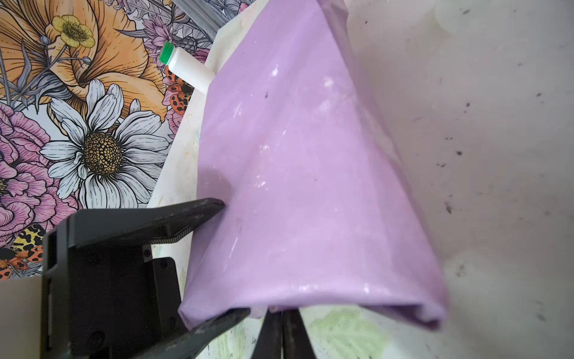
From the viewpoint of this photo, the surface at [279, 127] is 104 mm away.
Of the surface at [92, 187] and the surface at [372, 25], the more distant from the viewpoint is the surface at [92, 187].
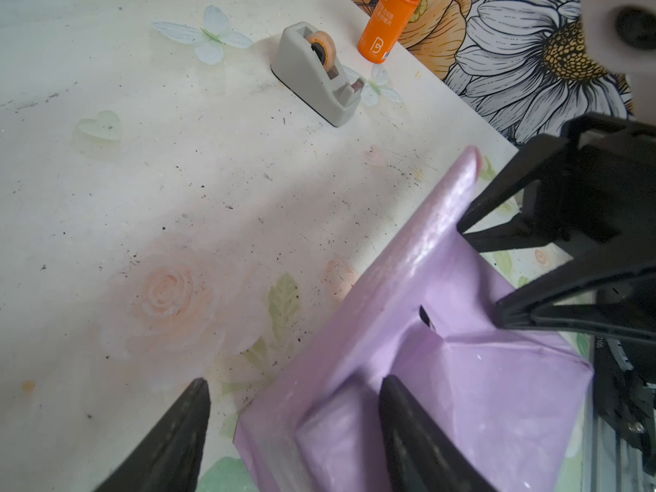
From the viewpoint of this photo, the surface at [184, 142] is 253 mm away.
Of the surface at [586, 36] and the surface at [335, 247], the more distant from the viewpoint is the surface at [335, 247].
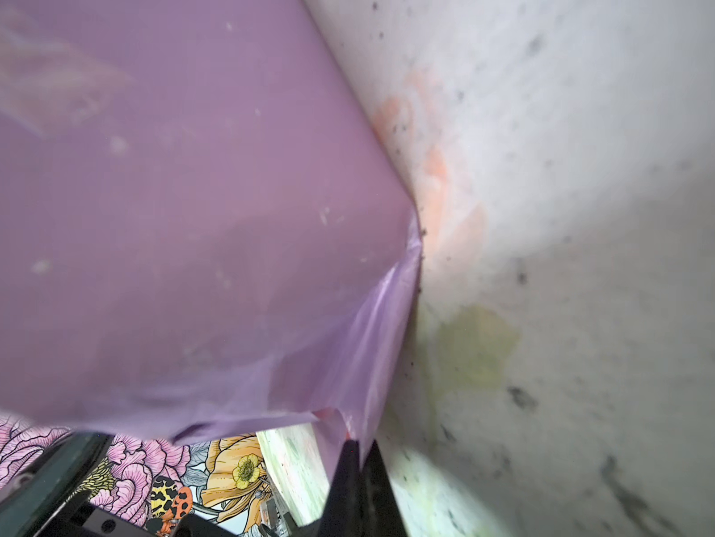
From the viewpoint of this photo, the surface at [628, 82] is 37 mm away.
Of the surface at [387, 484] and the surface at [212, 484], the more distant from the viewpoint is the surface at [212, 484].
